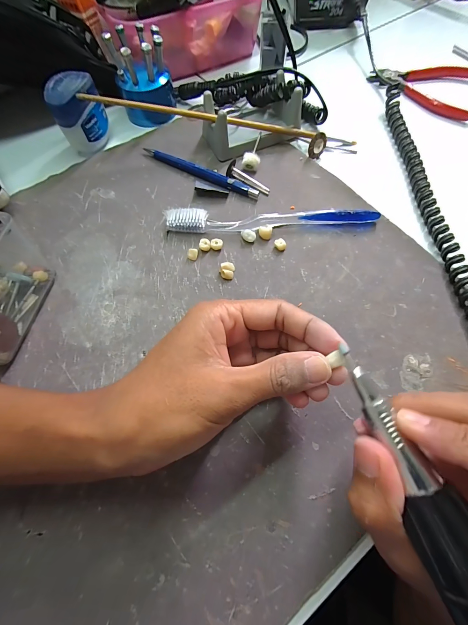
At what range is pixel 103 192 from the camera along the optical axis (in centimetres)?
26.7

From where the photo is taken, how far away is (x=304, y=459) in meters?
0.171

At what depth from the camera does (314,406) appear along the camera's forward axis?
18.3 centimetres

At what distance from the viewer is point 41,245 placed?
24.1cm

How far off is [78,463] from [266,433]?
10.8cm

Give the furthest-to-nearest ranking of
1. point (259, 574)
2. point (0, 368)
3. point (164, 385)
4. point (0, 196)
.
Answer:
point (0, 196), point (0, 368), point (259, 574), point (164, 385)

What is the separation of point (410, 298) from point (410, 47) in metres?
0.411

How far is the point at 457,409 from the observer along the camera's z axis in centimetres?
11.3

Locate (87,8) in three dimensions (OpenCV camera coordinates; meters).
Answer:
(-0.166, -0.345, 0.305)

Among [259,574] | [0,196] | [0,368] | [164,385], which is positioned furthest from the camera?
[0,196]

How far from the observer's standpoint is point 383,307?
21.3 centimetres

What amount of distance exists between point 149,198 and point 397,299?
0.240 metres

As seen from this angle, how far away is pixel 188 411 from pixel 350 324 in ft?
0.474

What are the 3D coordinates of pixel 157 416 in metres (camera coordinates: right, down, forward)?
(-0.034, 0.046, 0.118)

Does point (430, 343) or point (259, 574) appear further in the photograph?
point (430, 343)

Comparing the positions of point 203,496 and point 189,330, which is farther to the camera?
point 203,496

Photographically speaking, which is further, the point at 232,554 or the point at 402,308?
the point at 402,308

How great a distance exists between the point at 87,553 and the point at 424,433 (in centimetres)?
18.8

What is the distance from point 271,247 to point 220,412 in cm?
16.0

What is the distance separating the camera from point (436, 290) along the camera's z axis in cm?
21.8

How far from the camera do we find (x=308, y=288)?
0.721ft

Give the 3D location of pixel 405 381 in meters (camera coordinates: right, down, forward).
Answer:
(0.121, 0.048, 0.189)

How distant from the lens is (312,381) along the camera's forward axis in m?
0.136
